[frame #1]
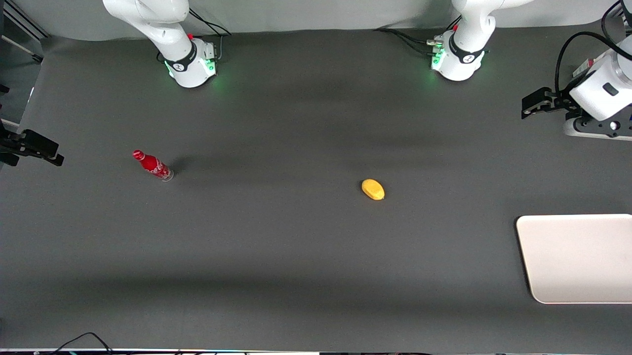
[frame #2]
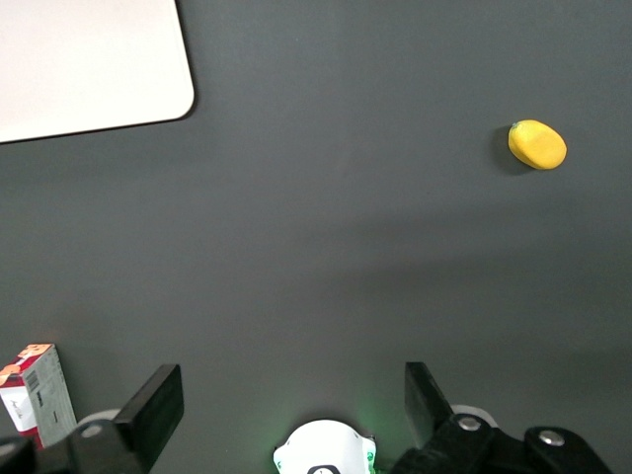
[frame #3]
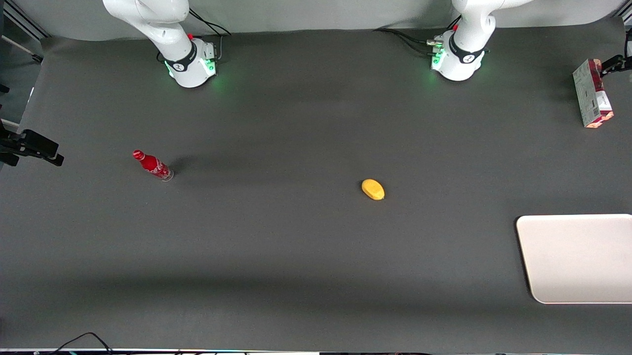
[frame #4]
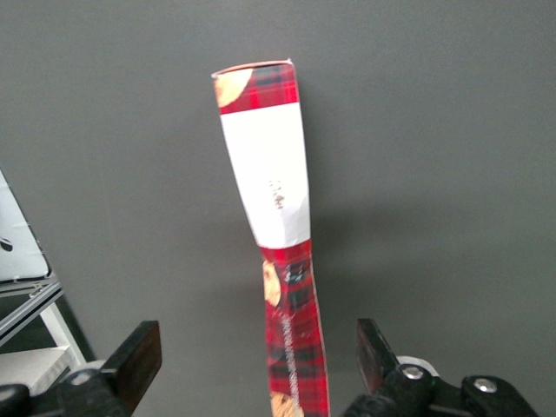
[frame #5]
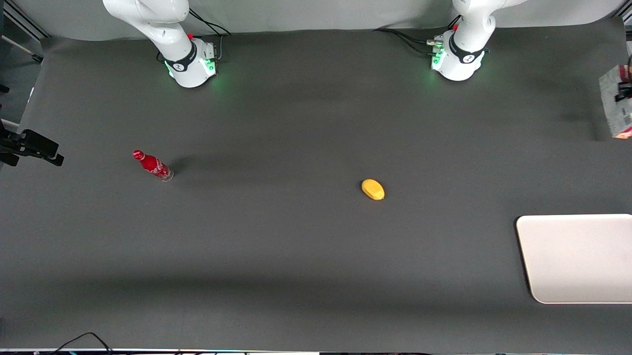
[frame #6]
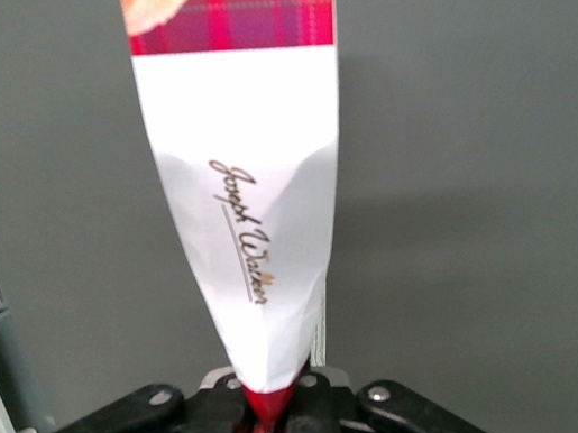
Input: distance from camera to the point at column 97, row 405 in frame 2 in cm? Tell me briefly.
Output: It's about 64.5 cm away.
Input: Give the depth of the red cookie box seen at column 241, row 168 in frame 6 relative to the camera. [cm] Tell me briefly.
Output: Roughly 7.8 cm from the viewpoint.
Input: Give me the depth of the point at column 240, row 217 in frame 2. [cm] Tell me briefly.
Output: Roughly 54.8 cm from the viewpoint.
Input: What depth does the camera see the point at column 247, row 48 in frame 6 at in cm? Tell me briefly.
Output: Roughly 7.1 cm from the viewpoint.
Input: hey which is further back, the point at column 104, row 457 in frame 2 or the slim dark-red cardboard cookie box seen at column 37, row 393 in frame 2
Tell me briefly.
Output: It's the slim dark-red cardboard cookie box seen at column 37, row 393 in frame 2.
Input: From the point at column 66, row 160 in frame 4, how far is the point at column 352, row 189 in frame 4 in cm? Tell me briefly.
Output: My estimate is 24.4 cm.
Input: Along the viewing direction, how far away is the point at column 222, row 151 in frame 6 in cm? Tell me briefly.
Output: 7.8 cm, roughly.
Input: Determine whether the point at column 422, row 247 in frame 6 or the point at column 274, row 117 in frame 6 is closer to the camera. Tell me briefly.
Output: Should be the point at column 274, row 117 in frame 6.
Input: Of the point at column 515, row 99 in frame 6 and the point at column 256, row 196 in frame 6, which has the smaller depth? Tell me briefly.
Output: The point at column 256, row 196 in frame 6 sits closer.
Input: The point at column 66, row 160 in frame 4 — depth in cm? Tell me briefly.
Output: It's 28.7 cm away.
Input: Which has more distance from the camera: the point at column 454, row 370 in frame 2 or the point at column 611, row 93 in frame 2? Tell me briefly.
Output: My answer is the point at column 454, row 370 in frame 2.
